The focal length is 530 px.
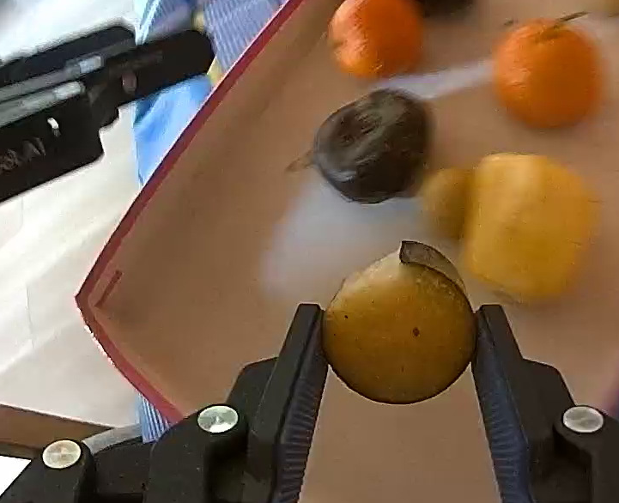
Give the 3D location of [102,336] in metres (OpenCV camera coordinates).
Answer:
(-0.085, 0.036, 0.203)

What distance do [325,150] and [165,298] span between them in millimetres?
97

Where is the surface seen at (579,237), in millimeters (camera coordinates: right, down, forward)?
(79, -3, 141)

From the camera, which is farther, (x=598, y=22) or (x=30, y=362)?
(x=30, y=362)

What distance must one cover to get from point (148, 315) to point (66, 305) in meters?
0.93

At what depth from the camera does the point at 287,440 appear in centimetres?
8.4

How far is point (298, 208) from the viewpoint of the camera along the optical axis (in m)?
0.21

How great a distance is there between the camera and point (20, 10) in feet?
6.34

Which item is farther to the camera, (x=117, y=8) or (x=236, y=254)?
(x=117, y=8)

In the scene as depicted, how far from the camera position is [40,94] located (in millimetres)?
118

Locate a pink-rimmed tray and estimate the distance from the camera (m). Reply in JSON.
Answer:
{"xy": [204, 129], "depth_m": 0.225}

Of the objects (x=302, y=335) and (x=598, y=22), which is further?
(x=598, y=22)

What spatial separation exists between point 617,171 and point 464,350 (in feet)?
0.35

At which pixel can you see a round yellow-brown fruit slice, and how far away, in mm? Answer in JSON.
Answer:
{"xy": [399, 330], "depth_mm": 107}

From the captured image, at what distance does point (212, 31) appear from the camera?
293 mm

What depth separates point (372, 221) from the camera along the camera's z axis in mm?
199

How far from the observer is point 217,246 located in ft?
0.73

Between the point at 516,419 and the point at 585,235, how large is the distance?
0.276ft

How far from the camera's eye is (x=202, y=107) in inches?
8.67
